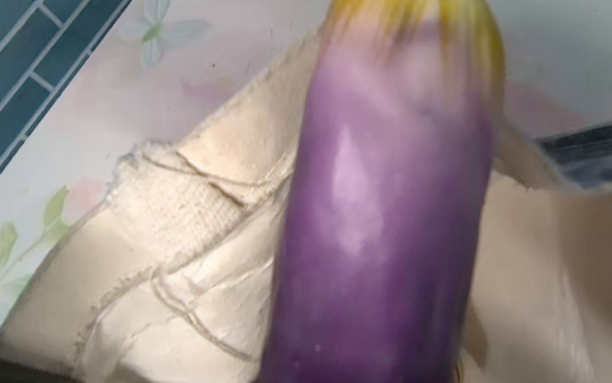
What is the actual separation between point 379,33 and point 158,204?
0.101 meters

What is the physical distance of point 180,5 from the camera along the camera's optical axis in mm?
522

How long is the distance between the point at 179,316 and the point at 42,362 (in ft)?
0.161

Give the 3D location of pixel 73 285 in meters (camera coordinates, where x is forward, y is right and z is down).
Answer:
(0.166, -0.080, 0.030)

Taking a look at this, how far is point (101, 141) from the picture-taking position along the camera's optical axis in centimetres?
48.0

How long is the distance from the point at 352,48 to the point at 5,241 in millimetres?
502

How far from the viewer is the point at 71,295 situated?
0.168 metres

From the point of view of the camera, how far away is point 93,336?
0.179m

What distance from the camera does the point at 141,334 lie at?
18.5 centimetres

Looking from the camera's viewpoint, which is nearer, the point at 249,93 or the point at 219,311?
the point at 249,93

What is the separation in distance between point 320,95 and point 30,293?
0.469 ft

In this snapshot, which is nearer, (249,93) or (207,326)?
(249,93)

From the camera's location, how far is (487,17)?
0.224 feet

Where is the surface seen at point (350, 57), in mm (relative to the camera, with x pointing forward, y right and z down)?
(69, 7, -20)

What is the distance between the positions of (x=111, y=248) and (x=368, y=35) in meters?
0.125

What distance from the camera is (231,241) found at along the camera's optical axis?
157 mm

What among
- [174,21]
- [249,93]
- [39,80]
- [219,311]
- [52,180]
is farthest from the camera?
[39,80]

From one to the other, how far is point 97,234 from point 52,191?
1.207 ft

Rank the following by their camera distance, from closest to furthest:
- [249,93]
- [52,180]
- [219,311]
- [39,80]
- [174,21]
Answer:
[249,93] → [219,311] → [52,180] → [174,21] → [39,80]

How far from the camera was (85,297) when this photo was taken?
169 millimetres

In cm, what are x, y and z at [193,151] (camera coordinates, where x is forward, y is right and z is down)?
(13.3, -3.2, -1.1)

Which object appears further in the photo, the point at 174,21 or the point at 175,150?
the point at 174,21

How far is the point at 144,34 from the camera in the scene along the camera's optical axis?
1.710ft
